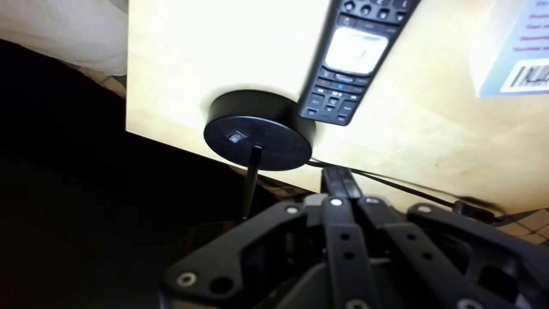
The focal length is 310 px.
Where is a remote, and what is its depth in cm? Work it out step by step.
Location: (354, 55)
Endpoints: (321, 36), (378, 68)
Size in the image = √((378 − 321)² + (68 − 36)²) = 65 px
Physical size ≈ 4.6 cm
Distance = focal length × physical size ÷ size in the image = 310 × 4.6 ÷ 65 = 21.9 cm
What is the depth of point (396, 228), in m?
0.10
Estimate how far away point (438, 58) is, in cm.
23.3
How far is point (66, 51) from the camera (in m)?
0.81
